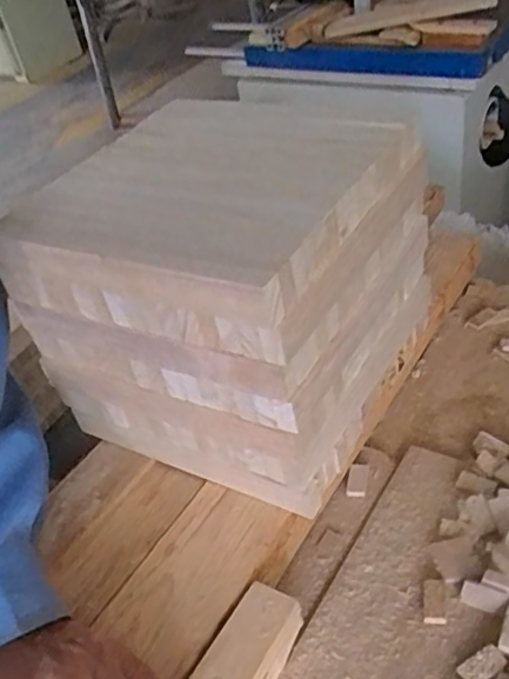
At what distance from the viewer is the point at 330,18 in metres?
1.15

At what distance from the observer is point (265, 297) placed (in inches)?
12.52

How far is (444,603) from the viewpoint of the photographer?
39.0cm

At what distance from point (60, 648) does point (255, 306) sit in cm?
20.3

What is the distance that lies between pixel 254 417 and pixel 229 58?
100.9cm

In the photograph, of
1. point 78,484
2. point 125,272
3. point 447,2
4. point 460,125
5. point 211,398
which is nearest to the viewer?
point 125,272

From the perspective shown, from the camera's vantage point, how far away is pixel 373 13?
3.968ft

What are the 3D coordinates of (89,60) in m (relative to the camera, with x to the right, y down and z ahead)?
(-0.596, -1.009, 2.478)

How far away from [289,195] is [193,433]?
0.17 m

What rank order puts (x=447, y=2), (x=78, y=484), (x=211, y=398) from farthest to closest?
(x=447, y=2)
(x=78, y=484)
(x=211, y=398)

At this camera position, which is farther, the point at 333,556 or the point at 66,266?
the point at 333,556

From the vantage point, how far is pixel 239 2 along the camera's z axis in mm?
2207

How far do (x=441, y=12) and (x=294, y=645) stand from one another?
0.96 m

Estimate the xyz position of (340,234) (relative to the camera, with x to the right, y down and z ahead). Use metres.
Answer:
(0.048, -0.058, 0.369)

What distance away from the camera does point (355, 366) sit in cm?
43.2

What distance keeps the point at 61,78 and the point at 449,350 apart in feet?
7.99

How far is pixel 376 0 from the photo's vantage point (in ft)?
3.92

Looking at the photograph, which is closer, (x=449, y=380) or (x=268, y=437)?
(x=268, y=437)

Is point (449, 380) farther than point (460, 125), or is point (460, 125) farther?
point (460, 125)

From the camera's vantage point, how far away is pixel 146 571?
16.34 inches

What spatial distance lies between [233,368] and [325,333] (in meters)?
0.06

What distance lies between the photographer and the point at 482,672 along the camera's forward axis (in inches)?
13.93

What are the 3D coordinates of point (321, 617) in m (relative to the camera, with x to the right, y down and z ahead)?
(0.041, 0.172, 0.399)
